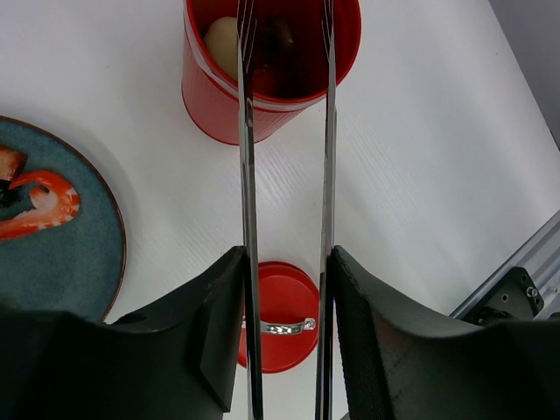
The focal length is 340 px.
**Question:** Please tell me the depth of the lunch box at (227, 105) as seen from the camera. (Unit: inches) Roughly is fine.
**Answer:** Depth: 9 in.

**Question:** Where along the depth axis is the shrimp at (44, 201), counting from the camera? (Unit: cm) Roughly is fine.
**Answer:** Somewhere near 27 cm.

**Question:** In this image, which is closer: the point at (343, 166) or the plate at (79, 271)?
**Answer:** That would be the plate at (79, 271).

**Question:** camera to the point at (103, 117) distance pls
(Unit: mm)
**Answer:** The camera is 301 mm from the point at (103, 117).

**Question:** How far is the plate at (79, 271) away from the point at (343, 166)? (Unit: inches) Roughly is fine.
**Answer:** I'd say 11 in.

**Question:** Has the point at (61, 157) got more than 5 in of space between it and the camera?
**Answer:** Yes.

